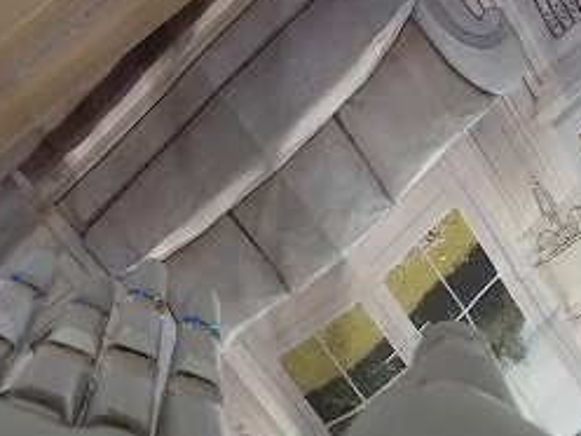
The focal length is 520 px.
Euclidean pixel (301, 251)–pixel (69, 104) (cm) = 36
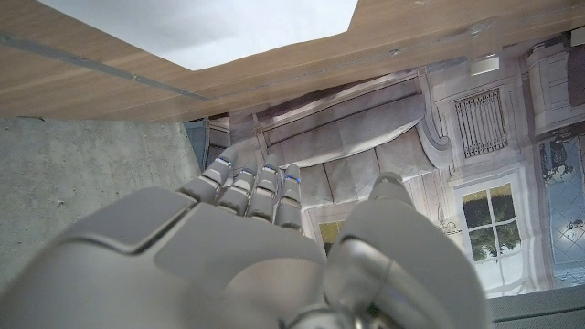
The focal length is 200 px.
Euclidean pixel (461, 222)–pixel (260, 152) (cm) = 76
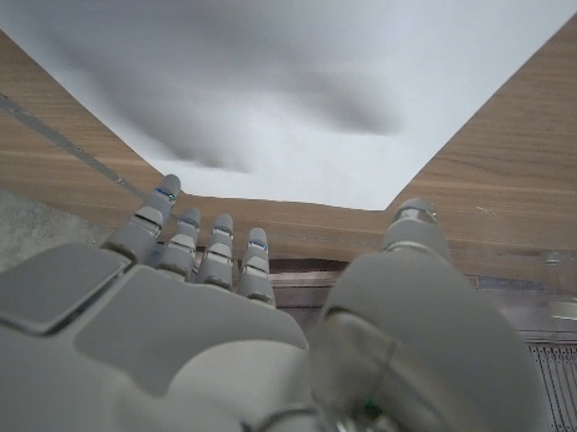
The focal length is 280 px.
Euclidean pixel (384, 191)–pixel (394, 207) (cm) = 5
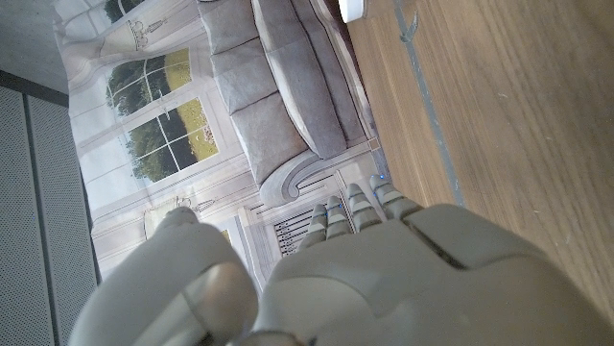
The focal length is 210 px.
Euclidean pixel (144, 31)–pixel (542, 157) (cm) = 94
